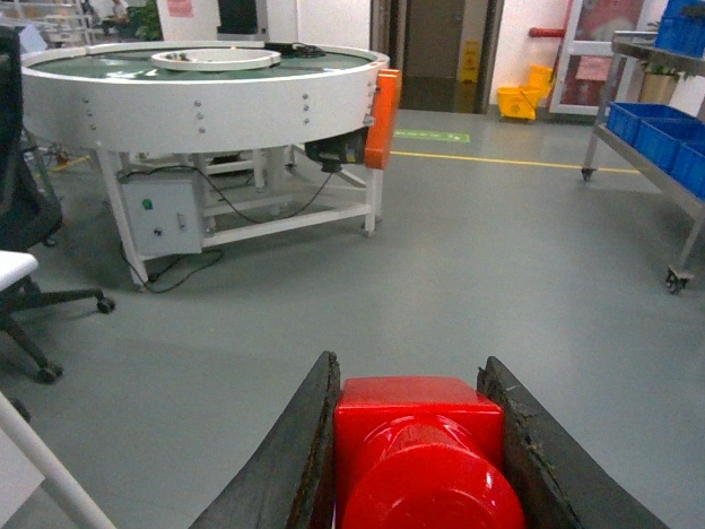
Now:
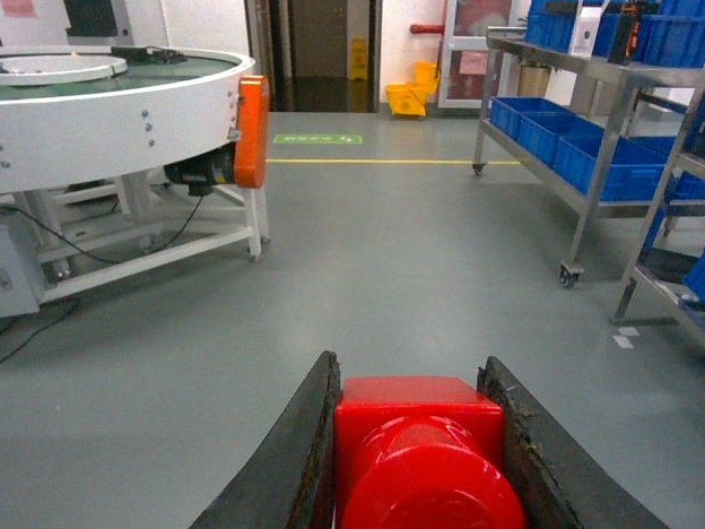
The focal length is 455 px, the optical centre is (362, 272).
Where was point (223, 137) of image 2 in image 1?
[359, 121]
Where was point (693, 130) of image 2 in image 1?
out of view
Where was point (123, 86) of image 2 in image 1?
[281, 74]
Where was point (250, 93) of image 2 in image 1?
[386, 84]
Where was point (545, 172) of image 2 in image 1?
[662, 178]
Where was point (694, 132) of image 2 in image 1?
out of view
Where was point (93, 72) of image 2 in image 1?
[257, 62]
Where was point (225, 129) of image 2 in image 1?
[361, 115]
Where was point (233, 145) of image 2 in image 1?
[366, 129]
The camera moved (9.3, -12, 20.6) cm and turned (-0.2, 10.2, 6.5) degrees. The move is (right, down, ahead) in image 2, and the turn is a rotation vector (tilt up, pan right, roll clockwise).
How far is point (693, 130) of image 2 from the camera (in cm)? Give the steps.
In image 1: out of view, so can't triangulate
Depth by eye ≈ 140.1 cm
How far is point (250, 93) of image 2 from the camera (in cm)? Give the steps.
In image 1: (386, 84)
Lens distortion: small
Without the rotation = (386, 84) rotated by (0.2, -10.2, -6.5) degrees = (283, 83)
Shift in x = 283 − 250 = 33 px
Pixels from centre = 283 − 362 = -79 px
Depth = (focal length × move right − pixels from centre × move ahead) ÷ shift = (455 × 9.3 − (-79) × 20.6) ÷ 33 = (4231.5 − (-1627.4)) ÷ 33 = 5858.9 ÷ 33 = 177.5 cm
